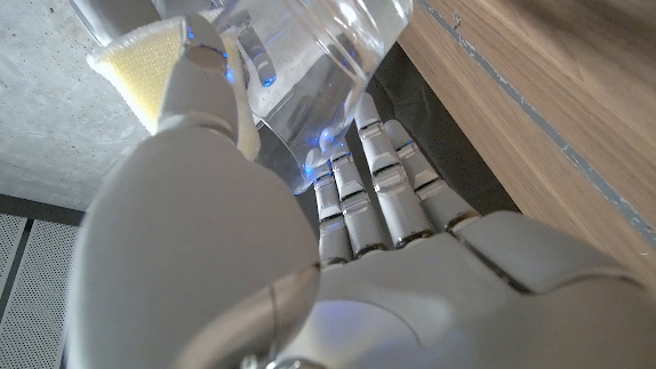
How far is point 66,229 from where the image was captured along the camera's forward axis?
1.18 m

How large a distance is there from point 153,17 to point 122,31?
23 mm

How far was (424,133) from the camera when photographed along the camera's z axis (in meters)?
0.60

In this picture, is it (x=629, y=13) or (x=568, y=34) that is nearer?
(x=629, y=13)

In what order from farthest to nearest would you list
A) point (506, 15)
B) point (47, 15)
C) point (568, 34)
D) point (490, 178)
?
point (47, 15), point (490, 178), point (506, 15), point (568, 34)

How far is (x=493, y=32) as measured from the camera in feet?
0.83

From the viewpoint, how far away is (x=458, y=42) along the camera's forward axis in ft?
1.12

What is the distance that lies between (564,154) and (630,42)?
13.3 cm

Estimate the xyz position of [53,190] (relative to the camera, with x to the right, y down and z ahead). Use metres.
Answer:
(-1.180, 0.024, 1.117)

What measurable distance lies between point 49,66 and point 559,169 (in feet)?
4.03

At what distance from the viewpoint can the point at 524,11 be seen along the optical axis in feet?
0.66

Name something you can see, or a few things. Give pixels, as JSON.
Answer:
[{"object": "glass cup", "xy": [320, 41]}, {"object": "sponge", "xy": [150, 63]}]

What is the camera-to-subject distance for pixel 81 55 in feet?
2.57

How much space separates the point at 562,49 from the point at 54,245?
5.475 ft

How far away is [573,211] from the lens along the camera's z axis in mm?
279

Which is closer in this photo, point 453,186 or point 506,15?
point 506,15

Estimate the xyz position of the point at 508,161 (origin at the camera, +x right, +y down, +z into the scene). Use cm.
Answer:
(27.9, -3.2, 38.9)

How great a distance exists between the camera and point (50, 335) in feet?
3.18
